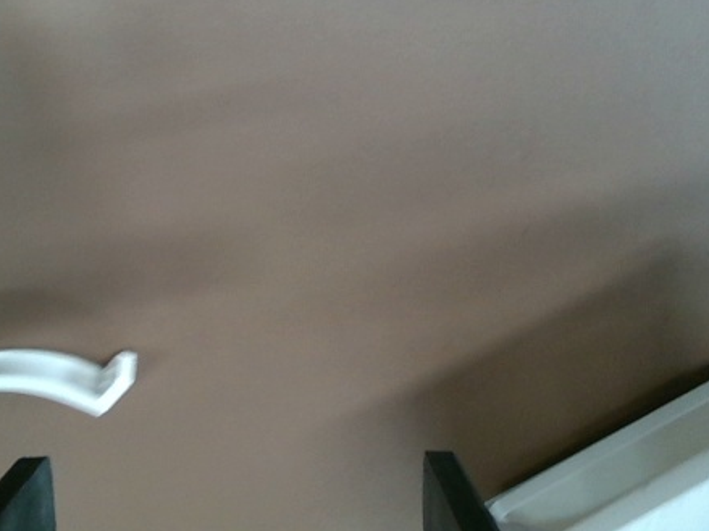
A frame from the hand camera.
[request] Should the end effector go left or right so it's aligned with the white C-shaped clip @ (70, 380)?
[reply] left
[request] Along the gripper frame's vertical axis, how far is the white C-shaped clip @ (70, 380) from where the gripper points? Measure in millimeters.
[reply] down by 30 mm
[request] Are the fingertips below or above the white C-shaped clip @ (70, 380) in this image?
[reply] below
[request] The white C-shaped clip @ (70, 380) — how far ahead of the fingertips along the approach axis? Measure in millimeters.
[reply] 157 mm
